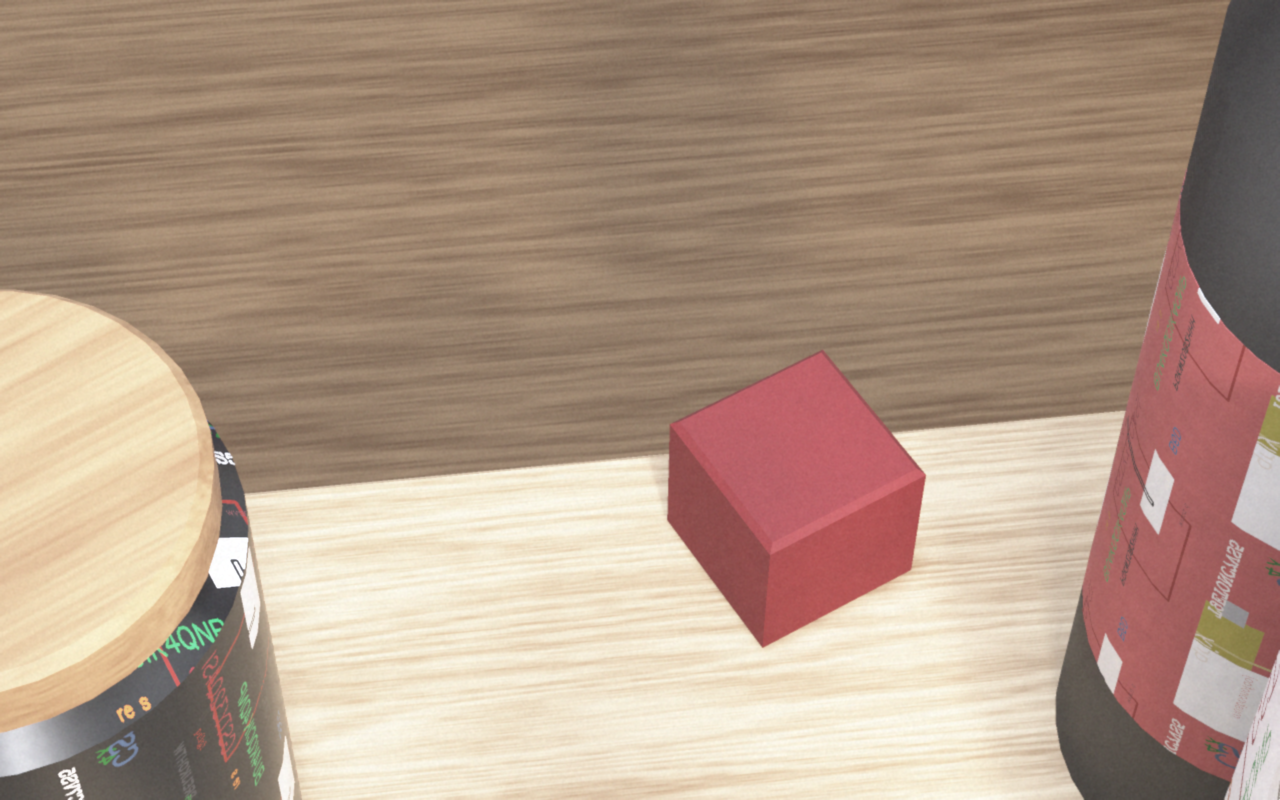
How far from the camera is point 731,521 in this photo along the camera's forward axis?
1.751 ft

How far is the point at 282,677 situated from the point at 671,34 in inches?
42.50

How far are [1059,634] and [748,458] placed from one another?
7.6 cm

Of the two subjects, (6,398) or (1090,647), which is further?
(1090,647)

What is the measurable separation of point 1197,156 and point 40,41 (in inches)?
49.60

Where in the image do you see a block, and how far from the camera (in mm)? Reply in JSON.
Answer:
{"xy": [793, 497], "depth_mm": 529}

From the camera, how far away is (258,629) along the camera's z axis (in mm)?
451

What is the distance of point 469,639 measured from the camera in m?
0.552

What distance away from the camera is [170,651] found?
42.1cm

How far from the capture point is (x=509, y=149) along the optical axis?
1.532 meters

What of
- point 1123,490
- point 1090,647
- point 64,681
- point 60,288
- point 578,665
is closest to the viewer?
point 64,681

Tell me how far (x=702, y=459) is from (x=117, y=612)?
16.0 centimetres

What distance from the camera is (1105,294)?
1.471 meters

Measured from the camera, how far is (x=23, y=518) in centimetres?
41.5

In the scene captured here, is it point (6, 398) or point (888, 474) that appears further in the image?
point (888, 474)

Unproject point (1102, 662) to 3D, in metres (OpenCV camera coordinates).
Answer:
(0.085, 0.048, 0.499)

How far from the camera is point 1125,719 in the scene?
499 mm

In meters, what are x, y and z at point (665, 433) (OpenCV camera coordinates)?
(0.013, 0.017, 1.412)
